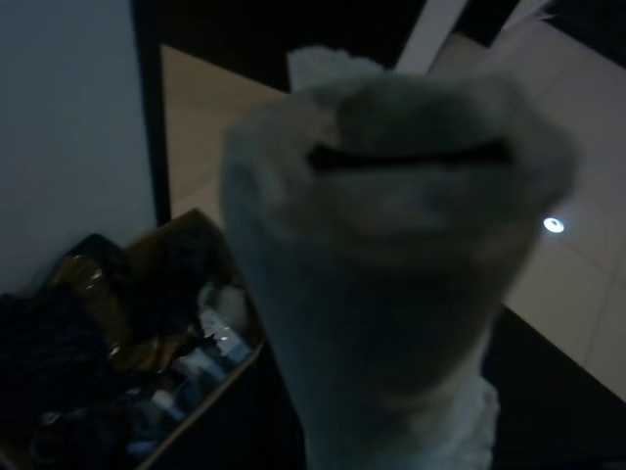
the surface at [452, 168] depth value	9.9 cm
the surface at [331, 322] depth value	9.9 cm
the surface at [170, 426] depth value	71.7 cm
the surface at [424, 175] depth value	9.8 cm
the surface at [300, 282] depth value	9.8 cm
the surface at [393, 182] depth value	9.7 cm
